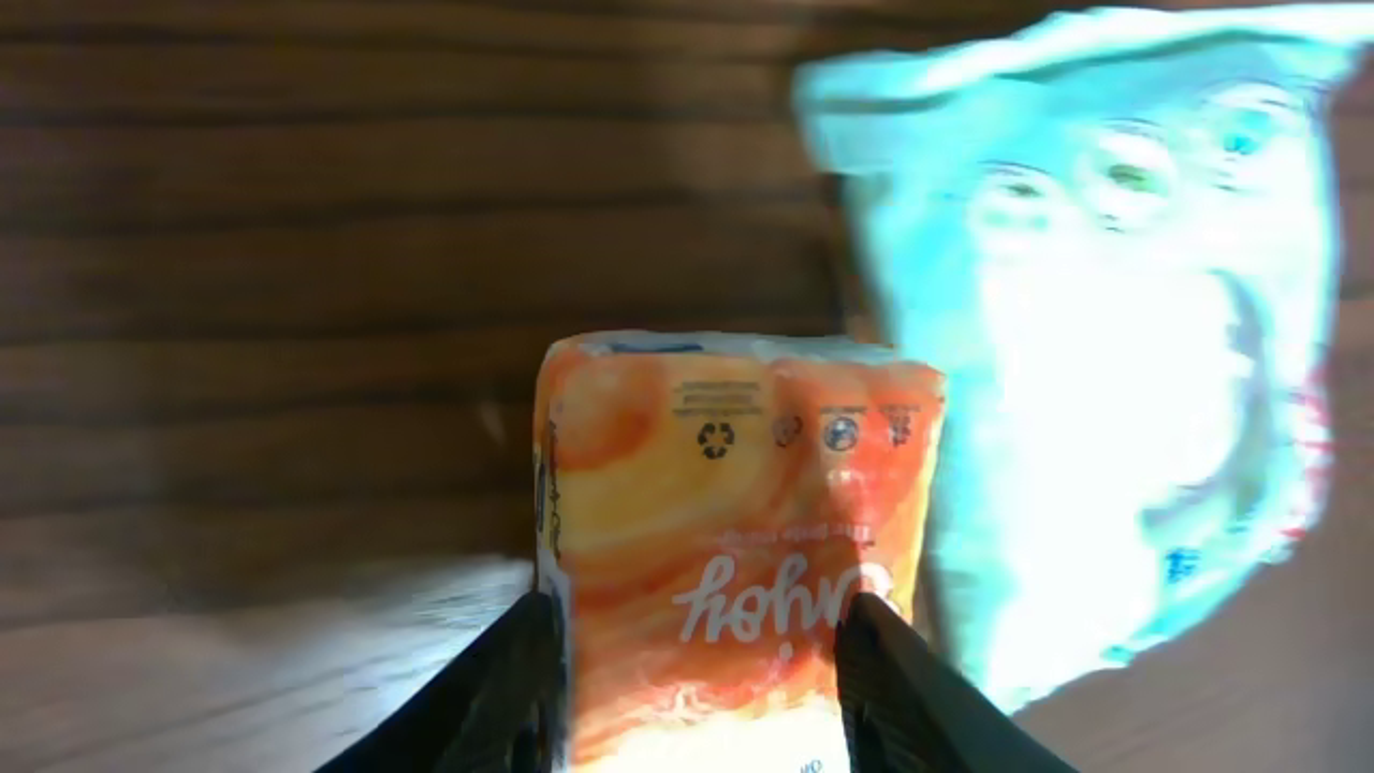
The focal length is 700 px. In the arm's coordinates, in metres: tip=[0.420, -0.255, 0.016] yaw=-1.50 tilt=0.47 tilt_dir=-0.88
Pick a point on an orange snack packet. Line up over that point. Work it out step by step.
Orange snack packet: at (739, 535)
Spot straight below the gripper: (685, 634)
Error right in the image: about 0.003 m
Error up in the image: about 0.018 m
Image right, in the arm's axes = (cos(yaw), sin(yaw)) = (cos(-1.50), sin(-1.50)) = (0.071, -0.997)
Image up, in the arm's axes = (-sin(yaw), cos(yaw)) = (0.997, 0.071)
Move = error right * image right + error up * image up = 0.003 * (0.071, -0.997) + 0.018 * (0.997, 0.071) = (0.018, -0.002) m
Goal = tip + move = (0.420, -0.255) + (0.018, -0.002) = (0.438, -0.257) m
Distance to move = sqrt(0.018^2 + (-0.002)^2) = 0.018 m
Already lined up (within 0.02 m)? 0.018 < 0.02, so yes
